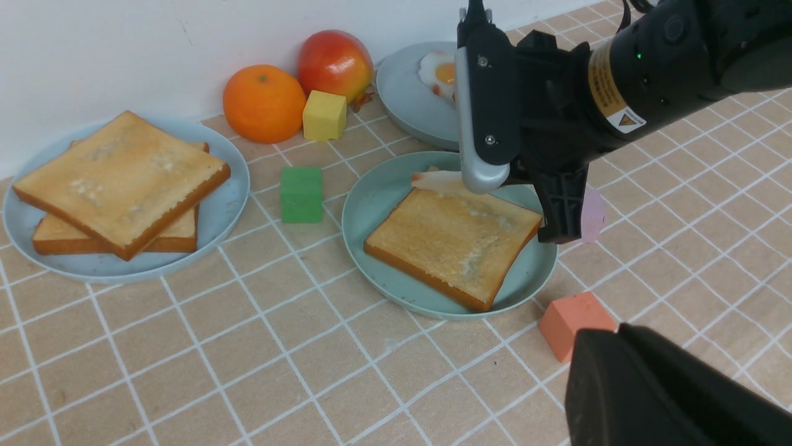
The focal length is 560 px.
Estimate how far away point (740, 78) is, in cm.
24.6
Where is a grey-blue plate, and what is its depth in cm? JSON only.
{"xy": [380, 188], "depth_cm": 51.9}
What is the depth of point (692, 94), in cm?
26.8
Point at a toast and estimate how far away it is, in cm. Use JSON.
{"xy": [133, 177], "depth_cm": 45.8}
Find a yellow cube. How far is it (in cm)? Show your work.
Pixel: (323, 113)
Edge pixels: (323, 141), (325, 93)
Span in pixels = √((325 − 323)² + (141 − 93)²) = 48 px
Real span ≈ 4.6 cm
Depth = focal length × real span / span in pixels = 560 × 4.6 / 48 = 53.7 cm
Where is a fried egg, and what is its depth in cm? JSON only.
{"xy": [435, 72], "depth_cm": 65.1}
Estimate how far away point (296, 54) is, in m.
0.588
